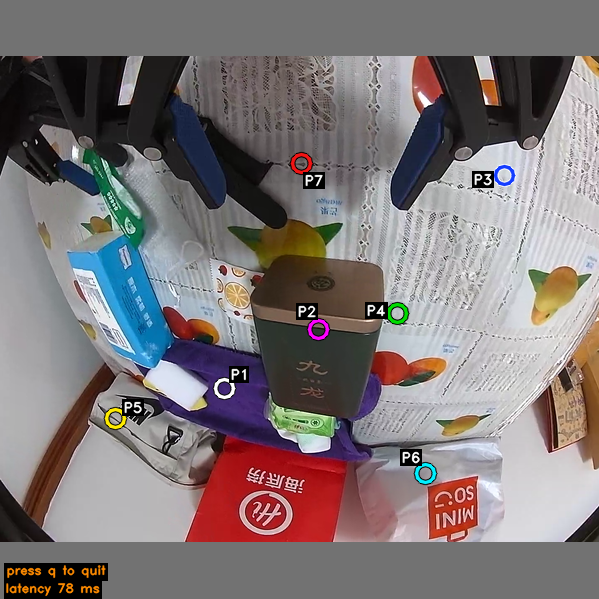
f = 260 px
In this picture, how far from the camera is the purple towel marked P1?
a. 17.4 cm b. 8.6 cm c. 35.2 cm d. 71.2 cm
c.
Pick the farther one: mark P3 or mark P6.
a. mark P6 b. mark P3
a.
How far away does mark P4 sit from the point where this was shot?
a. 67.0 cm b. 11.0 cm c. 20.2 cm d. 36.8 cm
c.
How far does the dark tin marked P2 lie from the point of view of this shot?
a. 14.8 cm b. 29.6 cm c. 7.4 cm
a.
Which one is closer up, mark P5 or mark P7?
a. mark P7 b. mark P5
a.
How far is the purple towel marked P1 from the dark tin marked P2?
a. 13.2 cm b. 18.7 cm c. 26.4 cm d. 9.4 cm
c.
